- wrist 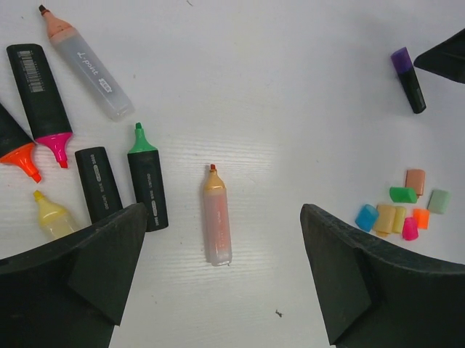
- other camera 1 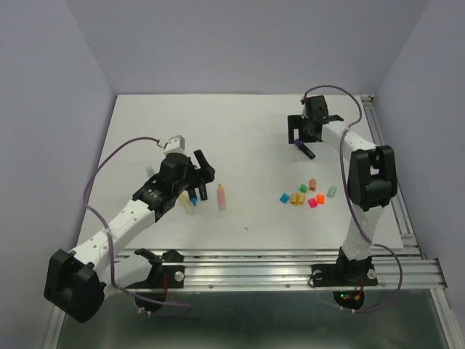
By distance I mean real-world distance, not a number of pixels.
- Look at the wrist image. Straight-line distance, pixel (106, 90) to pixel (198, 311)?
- 22.8 centimeters.
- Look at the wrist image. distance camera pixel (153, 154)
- 25.6 centimeters.
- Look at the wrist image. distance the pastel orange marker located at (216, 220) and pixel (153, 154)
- 9.0 centimeters.
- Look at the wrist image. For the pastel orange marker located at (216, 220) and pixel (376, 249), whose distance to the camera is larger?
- The pastel orange marker located at (216, 220).
